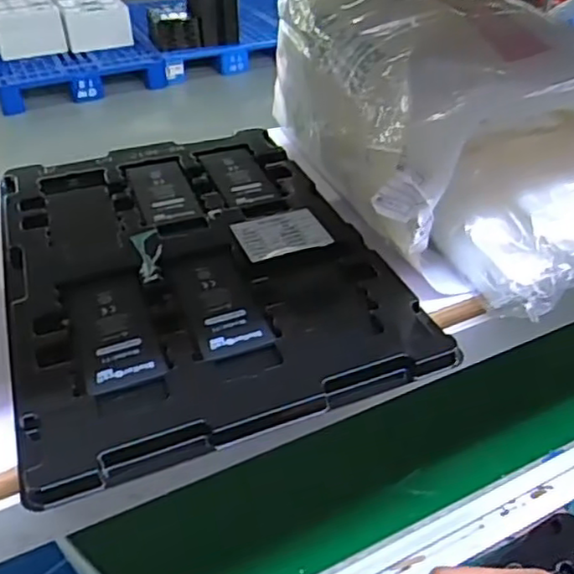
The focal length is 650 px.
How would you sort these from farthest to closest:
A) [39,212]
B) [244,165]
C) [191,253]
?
1. [244,165]
2. [39,212]
3. [191,253]

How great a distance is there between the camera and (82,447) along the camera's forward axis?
317 mm

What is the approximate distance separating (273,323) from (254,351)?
0.023 m

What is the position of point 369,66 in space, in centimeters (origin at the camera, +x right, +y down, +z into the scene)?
(5.5, -14.8, 42.1)

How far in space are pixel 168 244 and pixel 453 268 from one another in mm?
194

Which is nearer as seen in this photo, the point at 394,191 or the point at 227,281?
the point at 394,191

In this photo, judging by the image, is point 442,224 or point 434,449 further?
point 434,449

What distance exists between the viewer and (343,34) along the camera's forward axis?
45.5 centimetres

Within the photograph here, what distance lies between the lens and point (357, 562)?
518 millimetres

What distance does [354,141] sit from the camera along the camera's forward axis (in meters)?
0.426

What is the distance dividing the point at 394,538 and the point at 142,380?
0.946ft

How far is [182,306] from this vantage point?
1.313 feet

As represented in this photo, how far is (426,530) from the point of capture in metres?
0.538

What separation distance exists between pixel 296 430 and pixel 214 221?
0.542 ft

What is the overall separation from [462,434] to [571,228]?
0.289 meters

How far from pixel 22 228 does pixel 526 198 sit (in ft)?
1.142

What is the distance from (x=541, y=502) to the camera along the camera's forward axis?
1.806 ft

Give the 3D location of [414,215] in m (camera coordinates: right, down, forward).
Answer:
(0.073, -0.041, 0.366)

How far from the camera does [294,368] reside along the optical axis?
35.4 cm

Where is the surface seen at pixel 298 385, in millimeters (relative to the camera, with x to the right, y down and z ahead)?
(6, 52, 343)

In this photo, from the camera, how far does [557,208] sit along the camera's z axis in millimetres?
392

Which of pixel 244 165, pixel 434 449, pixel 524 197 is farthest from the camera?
pixel 434 449

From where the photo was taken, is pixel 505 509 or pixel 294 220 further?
pixel 505 509
